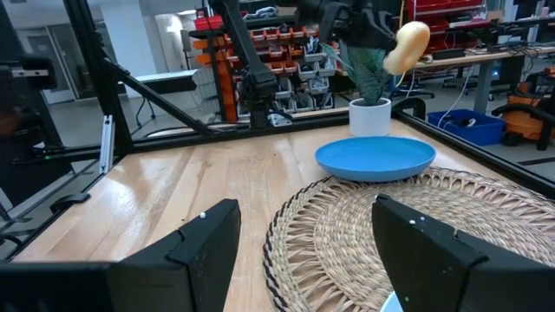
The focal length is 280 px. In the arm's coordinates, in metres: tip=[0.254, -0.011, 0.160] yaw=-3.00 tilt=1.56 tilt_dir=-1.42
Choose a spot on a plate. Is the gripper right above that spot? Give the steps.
Plate: at (370, 159)
Going straight down, the gripper lands: below the image
Gap right in the image ≈ 0.137 m
Gap up in the image ≈ 0.382 m
Image right, in the arm's axes = (cos(yaw), sin(yaw)) = (cos(-3.00), sin(-3.00)) = (-0.990, -0.141)
Image up, in the arm's axes = (-sin(yaw), cos(yaw)) = (0.141, -0.990)
Move = gap right * image right + gap up * image up = 0.137 * (-0.990, -0.141) + 0.382 * (0.141, -0.990) = (-0.082, -0.397) m
Target = tip + move = (0.254, -0.011) + (-0.082, -0.397) = (0.172, -0.408) m
Distance to move = sqrt((-0.082)^2 + (-0.397)^2) = 0.405 m
Lined up (within 0.02 m)? 0.405 >= 0.02, so no
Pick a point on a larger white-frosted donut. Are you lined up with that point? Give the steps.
Larger white-frosted donut: at (401, 59)
Going straight down, the gripper lands: below the image
Gap right in the image ≈ 0.183 m
Gap up in the image ≈ 0.369 m
Image right, in the arm's axes = (cos(yaw), sin(yaw)) = (cos(-3.00), sin(-3.00)) = (-0.990, -0.141)
Image up, in the arm's axes = (-sin(yaw), cos(yaw)) = (0.141, -0.990)
Move = gap right * image right + gap up * image up = 0.183 * (-0.990, -0.141) + 0.369 * (0.141, -0.990) = (-0.129, -0.391) m
Target = tip + move = (0.254, -0.011) + (-0.129, -0.391) = (0.125, -0.402) m
Distance to move = sqrt((-0.129)^2 + (-0.391)^2) = 0.412 m
Lined up (within 0.02 m)? 0.412 >= 0.02, so no
